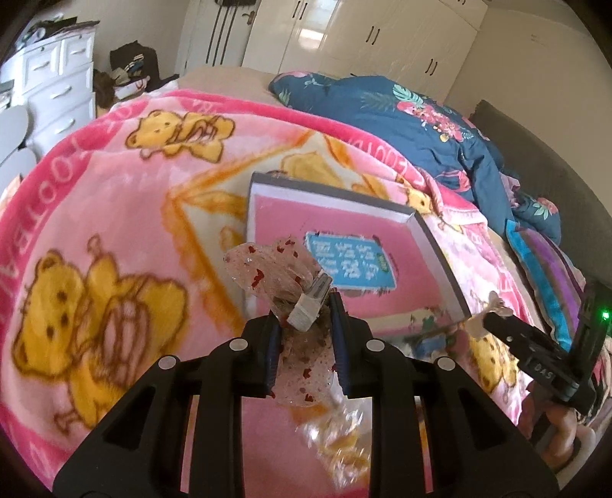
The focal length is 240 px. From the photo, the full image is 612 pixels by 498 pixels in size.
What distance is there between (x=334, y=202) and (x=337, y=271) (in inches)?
5.05

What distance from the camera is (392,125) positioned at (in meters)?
0.53

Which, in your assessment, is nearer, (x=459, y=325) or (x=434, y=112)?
(x=459, y=325)

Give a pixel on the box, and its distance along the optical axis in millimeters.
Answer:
(425,233), 380 millimeters

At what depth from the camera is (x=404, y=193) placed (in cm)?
47.9

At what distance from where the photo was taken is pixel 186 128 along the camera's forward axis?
37.1cm

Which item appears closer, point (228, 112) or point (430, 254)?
point (430, 254)

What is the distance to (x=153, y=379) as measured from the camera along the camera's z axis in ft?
0.17

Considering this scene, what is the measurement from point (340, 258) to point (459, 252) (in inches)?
11.85

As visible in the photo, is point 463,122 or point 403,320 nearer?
point 403,320

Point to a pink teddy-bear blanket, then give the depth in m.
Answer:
(114, 229), 0.208 m

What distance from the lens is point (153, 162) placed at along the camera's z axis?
29.2 cm

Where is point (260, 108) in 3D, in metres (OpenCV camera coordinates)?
(-0.115, -0.341, 0.516)

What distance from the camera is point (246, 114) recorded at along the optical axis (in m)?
0.46

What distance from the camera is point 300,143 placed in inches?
19.06

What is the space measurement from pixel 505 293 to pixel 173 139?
776 millimetres

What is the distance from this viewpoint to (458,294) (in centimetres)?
29.7

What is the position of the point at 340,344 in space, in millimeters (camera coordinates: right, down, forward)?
(12, 36, 80)

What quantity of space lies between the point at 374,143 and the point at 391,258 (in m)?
0.32
